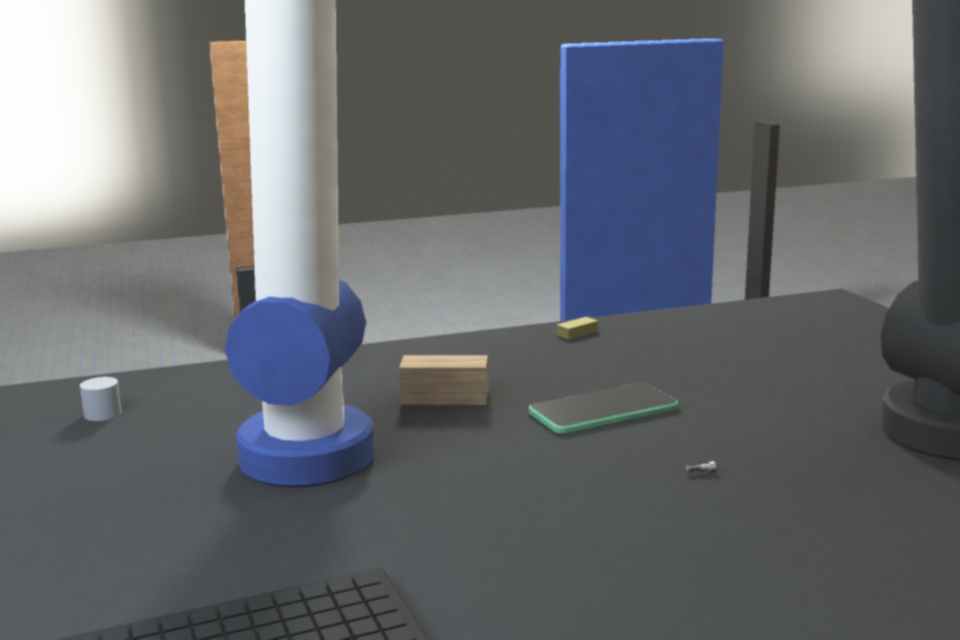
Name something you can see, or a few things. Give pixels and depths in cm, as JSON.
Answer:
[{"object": "phone", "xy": [602, 408], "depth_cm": 108.4}]

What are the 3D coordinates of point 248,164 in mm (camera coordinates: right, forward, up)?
(-735, 3407, 494)

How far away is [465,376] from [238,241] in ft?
8.17

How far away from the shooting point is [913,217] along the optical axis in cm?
549.6

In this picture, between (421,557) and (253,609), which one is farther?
(421,557)

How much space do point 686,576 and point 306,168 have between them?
17.37 inches

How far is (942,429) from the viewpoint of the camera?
96.4 cm

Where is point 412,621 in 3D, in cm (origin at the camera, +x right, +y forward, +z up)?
(-4.5, 71.5, -20.1)

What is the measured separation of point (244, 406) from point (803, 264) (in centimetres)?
387.9

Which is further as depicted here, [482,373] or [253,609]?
[482,373]

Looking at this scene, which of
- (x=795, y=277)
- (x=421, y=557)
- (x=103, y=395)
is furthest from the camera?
(x=795, y=277)

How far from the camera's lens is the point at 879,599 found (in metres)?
0.76

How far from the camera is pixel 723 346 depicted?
1.29 m

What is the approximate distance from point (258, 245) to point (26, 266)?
4374 millimetres

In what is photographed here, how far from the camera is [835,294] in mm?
1490

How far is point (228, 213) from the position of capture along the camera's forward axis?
343.0 cm

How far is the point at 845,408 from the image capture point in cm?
109.3

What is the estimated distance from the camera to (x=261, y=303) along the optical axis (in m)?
0.90
